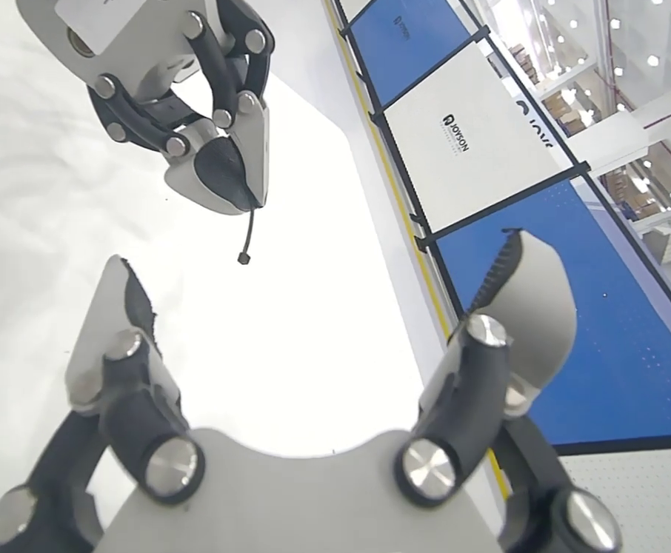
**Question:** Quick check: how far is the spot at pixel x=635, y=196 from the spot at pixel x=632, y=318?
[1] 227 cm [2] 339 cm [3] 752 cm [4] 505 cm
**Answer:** 2

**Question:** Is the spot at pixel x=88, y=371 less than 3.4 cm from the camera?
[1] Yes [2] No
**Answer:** 2

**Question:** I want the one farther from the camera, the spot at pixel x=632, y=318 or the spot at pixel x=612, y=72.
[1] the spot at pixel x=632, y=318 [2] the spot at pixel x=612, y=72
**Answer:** 2

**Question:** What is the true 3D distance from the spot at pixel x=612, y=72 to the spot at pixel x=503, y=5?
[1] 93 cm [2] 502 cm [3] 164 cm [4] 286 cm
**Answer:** 3

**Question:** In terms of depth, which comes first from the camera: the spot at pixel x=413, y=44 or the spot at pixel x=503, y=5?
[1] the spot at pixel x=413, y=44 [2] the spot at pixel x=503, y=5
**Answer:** 1

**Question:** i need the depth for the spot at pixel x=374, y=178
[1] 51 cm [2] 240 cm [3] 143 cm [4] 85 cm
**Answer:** 2

